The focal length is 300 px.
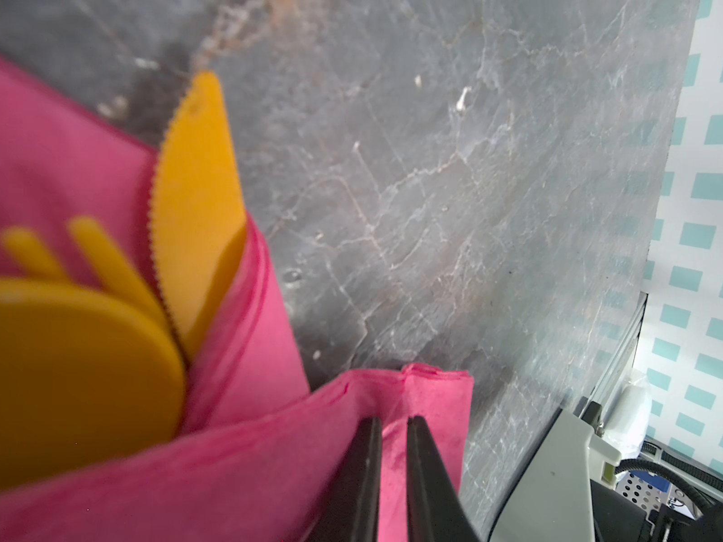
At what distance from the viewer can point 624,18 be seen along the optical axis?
0.492 ft

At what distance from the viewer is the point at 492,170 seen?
107mm

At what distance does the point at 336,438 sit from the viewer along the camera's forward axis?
78mm

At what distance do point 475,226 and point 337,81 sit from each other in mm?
68

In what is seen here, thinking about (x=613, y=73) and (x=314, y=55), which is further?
(x=613, y=73)

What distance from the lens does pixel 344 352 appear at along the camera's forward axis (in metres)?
0.085

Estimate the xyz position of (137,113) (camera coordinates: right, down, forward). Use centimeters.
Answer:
(-3.4, -2.3, 4.9)

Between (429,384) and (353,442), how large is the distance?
1.41 inches

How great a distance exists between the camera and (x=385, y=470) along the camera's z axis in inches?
3.86

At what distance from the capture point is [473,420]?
0.473 ft

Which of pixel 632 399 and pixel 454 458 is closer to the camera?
pixel 454 458

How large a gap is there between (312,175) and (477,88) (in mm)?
65

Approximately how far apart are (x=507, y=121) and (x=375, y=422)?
0.351 ft

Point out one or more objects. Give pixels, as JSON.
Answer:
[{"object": "orange knife", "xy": [199, 188]}]

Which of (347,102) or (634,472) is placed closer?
(347,102)

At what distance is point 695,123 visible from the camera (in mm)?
309

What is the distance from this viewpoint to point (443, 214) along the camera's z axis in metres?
0.096

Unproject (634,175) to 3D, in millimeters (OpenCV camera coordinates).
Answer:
(233, -76, 234)
